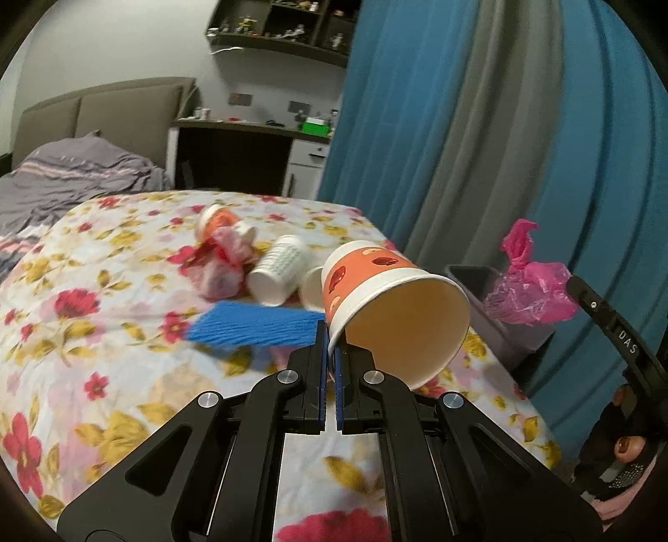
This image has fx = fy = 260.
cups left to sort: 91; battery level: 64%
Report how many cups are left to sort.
91 cups
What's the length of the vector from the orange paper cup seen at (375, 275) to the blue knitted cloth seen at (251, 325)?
158mm
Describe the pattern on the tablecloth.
It has a floral print of pink and red flowers with yellow leaves on white.
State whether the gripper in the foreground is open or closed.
Nearly closed, on the cup's rim
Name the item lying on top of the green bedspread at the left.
The bedspread at the left is grey rather than green, and no separate item is clearly visible on top of it.
